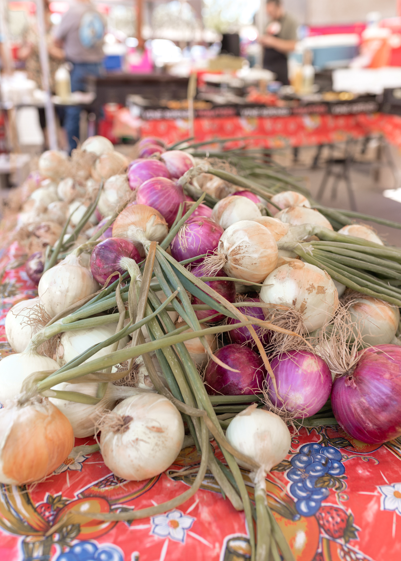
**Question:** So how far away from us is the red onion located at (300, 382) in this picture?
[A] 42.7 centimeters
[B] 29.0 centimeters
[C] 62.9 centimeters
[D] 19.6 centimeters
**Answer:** C

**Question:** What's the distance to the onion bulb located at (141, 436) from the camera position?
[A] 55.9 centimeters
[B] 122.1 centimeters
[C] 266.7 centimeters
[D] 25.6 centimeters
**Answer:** A

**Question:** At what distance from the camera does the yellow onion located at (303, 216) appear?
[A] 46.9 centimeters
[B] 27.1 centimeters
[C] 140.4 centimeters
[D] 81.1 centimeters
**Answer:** D

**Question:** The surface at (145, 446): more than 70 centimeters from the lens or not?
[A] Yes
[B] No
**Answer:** B

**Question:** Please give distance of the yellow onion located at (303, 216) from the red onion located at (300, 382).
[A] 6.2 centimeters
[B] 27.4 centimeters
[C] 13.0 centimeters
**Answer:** B

